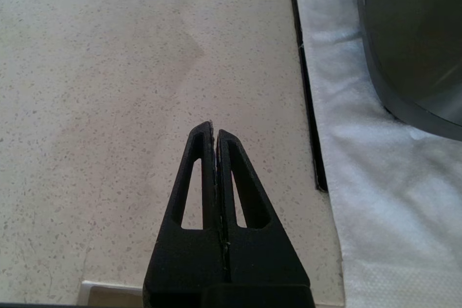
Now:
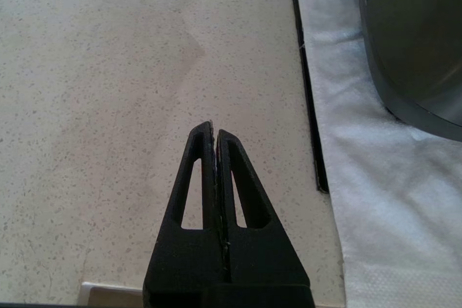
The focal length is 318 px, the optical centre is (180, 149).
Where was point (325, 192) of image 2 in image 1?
[324, 191]
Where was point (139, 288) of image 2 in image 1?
[139, 287]
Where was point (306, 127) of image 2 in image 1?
[305, 126]
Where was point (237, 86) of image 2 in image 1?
[237, 86]
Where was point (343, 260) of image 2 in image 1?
[342, 258]
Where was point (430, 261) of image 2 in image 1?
[429, 260]
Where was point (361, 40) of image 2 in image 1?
[359, 40]
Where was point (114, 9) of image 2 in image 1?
[114, 10]
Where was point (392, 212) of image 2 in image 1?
[390, 210]
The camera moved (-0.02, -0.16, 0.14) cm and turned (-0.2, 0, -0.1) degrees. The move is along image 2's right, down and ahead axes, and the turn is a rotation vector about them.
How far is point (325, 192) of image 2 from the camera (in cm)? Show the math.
In image 1: (324, 191)
Lens distortion: small
Corrected for the turn = (324, 191) rotated by (0.2, 0, 0.1) degrees = (324, 190)
Shift in y = 190 − 192 = -2 px, too small to triangulate
Depth ≈ 28.8 cm
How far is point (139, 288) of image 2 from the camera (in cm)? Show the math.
In image 1: (139, 287)
Lens distortion: small
Corrected for the turn = (139, 287) rotated by (0.2, 0, 0.1) degrees = (139, 286)
Shift in y = 286 − 288 = -2 px, too small to triangulate
Depth ≈ 24.8 cm
